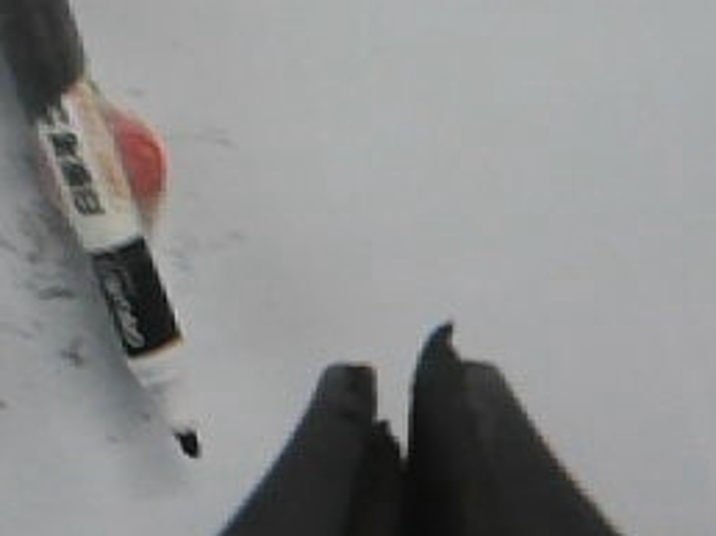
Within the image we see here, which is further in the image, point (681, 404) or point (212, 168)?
point (681, 404)

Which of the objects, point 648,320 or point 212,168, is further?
point 648,320

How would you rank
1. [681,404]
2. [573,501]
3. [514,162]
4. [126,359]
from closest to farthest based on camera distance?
[573,501] < [126,359] < [514,162] < [681,404]

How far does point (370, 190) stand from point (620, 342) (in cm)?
8.4

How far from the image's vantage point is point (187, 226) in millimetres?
358

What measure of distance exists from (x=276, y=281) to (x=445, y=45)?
0.08 meters

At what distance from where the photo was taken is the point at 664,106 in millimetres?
368

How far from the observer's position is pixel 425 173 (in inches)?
14.30

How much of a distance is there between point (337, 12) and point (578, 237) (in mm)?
91

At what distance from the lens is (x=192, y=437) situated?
1.142 ft

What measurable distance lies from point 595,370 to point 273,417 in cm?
9.1

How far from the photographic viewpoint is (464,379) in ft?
0.38

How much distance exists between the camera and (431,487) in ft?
0.36

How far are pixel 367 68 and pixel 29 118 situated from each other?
0.286 ft

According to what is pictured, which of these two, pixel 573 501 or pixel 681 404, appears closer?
pixel 573 501

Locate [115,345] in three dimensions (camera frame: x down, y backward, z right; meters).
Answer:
(0.020, -0.364, -0.064)

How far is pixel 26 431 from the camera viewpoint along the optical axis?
0.37 meters

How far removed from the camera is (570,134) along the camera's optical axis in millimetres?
366

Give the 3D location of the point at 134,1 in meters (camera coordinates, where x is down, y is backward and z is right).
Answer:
(-0.067, -0.342, -0.056)

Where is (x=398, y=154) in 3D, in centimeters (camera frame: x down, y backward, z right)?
(-3.0, -36.1, 1.1)

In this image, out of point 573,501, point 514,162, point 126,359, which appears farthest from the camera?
point 514,162

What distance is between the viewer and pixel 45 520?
37.3 cm
